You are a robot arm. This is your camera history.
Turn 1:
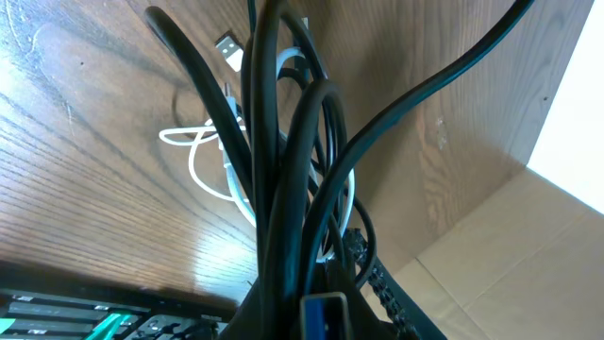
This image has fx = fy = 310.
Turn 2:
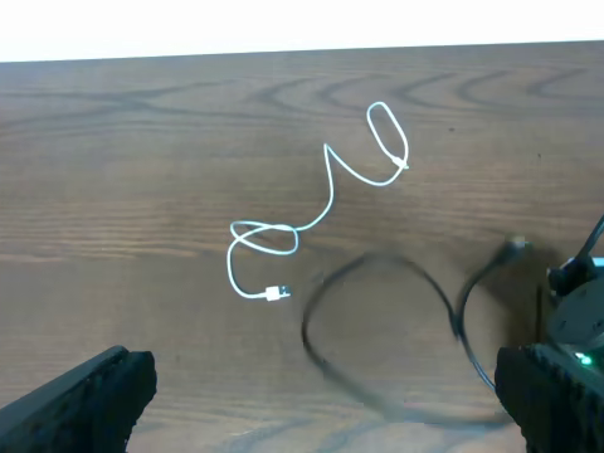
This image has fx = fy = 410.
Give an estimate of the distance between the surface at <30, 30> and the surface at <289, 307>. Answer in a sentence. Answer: A straight line from the surface at <30, 30> to the surface at <289, 307> would be 22.6 inches long.
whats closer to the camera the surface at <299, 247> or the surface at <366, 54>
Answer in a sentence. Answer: The surface at <299, 247> and the surface at <366, 54> differ in depth, and the closer of them is the surface at <299, 247>.
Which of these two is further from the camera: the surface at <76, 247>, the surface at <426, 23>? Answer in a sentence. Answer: Between the surface at <76, 247> and the surface at <426, 23>, the object deeper in the scene is the surface at <426, 23>.
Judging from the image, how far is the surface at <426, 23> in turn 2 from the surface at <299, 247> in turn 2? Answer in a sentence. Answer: The surface at <426, 23> in turn 2 and the surface at <299, 247> in turn 2 sit about 15.7 inches from each other.
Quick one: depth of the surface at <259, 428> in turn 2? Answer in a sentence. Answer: Seen from the camera, the surface at <259, 428> in turn 2 lies at a depth of 15.7 inches.
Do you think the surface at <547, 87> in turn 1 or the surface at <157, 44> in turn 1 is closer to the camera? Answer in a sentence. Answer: Comparing how far the surface at <547, 87> in turn 1 and the surface at <157, 44> in turn 1 are from the camera, the nearer is the surface at <157, 44> in turn 1.
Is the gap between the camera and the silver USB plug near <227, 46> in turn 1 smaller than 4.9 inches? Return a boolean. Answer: false
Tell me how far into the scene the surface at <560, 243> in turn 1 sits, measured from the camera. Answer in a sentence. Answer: Looking through the camera, the surface at <560, 243> in turn 1 is about 29.6 inches away.
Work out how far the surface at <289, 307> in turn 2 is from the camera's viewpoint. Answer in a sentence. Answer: The depth of the surface at <289, 307> in turn 2 is 17.8 inches.
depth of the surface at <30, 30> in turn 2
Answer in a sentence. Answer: Relative to the camera, the surface at <30, 30> in turn 2 sits at a depth of 24.7 inches.
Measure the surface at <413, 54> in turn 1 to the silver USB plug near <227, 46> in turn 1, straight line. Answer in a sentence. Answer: Measured in 3D, the distance from the surface at <413, 54> in turn 1 to the silver USB plug near <227, 46> in turn 1 is 8.1 inches.
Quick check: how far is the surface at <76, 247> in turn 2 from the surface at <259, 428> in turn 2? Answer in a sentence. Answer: Between the surface at <76, 247> in turn 2 and the surface at <259, 428> in turn 2, the distance is 12.1 inches.
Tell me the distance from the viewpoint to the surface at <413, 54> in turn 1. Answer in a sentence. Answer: The estimated depth of the surface at <413, 54> in turn 1 from the camera is 12.8 inches.
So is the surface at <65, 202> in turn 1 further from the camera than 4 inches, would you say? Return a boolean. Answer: true
